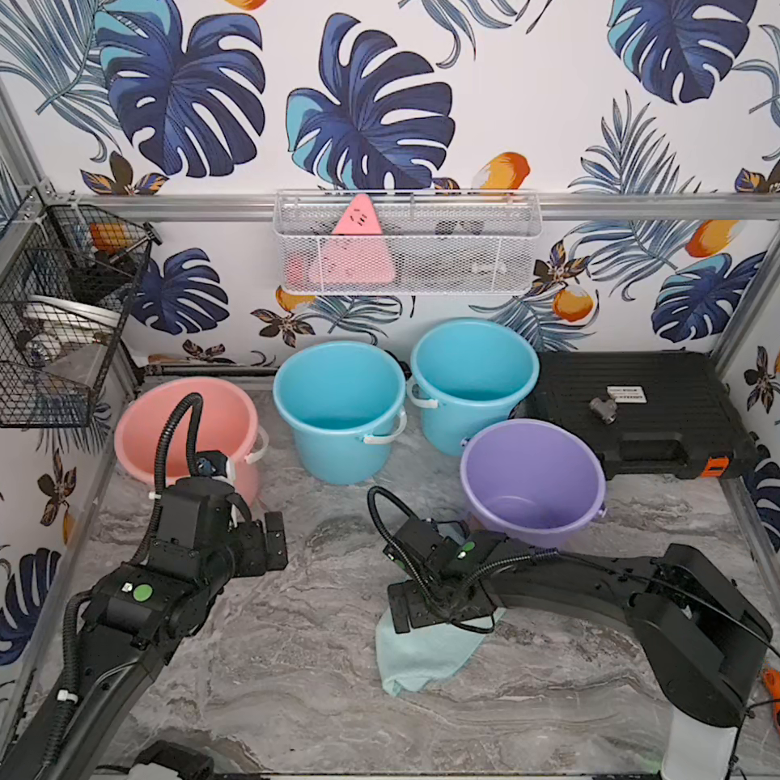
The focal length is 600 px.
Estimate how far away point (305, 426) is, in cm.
93.4
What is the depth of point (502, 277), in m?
0.920
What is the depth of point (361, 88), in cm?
82.6
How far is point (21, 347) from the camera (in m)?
0.851
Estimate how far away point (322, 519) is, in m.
1.036
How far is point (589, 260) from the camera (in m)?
1.046
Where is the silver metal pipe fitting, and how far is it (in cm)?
(607, 409), 107.5 cm
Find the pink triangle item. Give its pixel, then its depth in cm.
(355, 248), 94.2 cm
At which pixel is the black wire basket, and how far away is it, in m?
(31, 344), 0.850 m
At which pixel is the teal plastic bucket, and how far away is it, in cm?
(334, 395), 102.8 cm
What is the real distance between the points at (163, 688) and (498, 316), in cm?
84.1
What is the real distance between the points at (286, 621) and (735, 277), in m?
0.964
